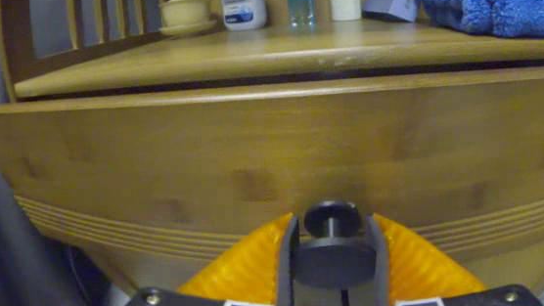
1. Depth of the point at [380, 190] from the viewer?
16.7 centimetres
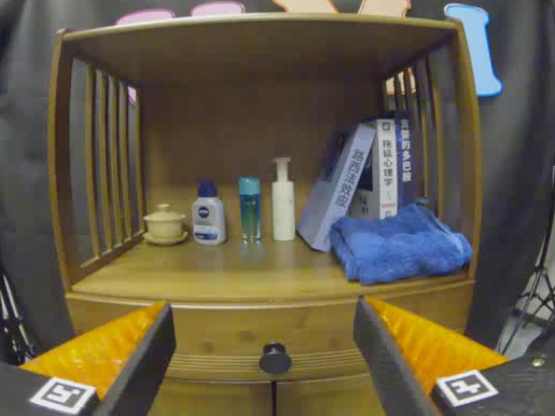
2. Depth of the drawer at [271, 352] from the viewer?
38.5 centimetres
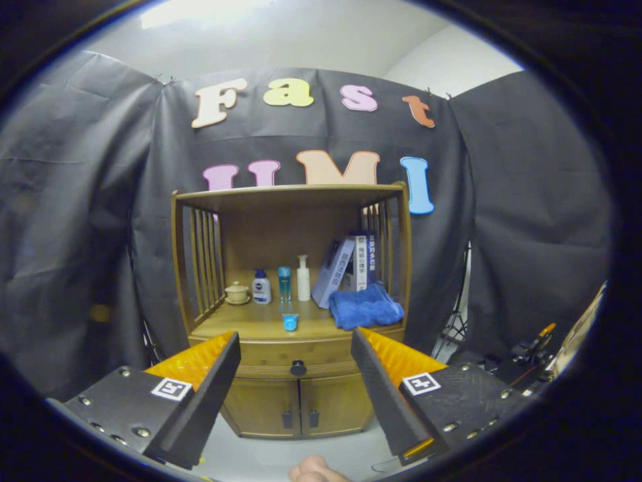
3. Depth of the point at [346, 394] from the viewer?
46.5 centimetres
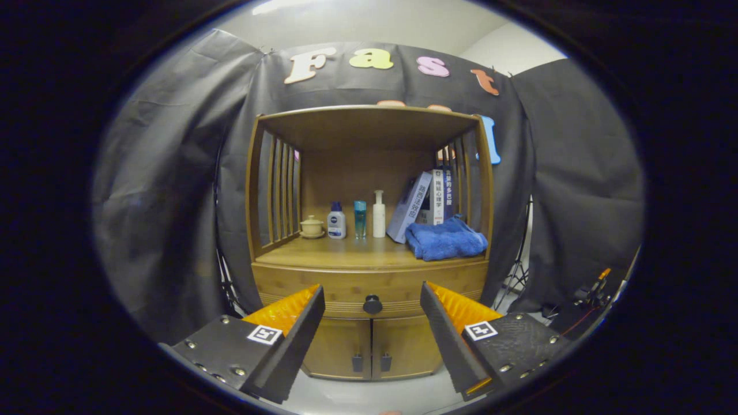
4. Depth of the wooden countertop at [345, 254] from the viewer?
45.4 centimetres
